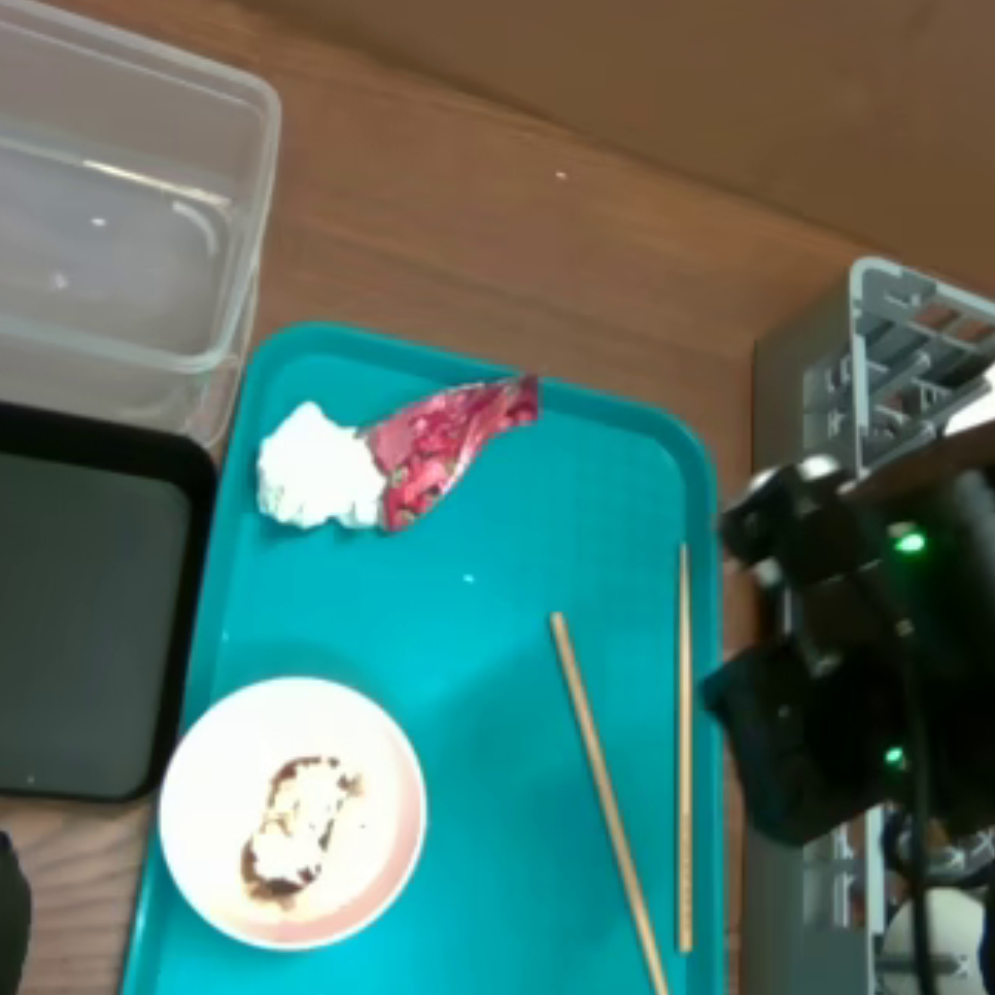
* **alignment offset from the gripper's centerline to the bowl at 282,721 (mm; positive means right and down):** -110, 225
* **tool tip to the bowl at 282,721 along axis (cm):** 32
